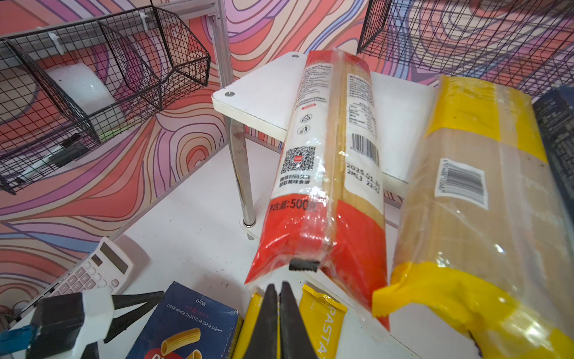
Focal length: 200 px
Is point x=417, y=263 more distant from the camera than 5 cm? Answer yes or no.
Yes.
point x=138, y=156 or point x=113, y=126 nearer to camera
Point x=113, y=126.
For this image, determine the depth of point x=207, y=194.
59 cm.
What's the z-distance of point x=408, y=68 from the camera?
42 cm.
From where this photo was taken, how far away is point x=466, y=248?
10 cm.
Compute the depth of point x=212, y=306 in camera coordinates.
35 cm.
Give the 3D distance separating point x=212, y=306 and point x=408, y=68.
58 cm.
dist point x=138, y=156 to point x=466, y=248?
65 cm.
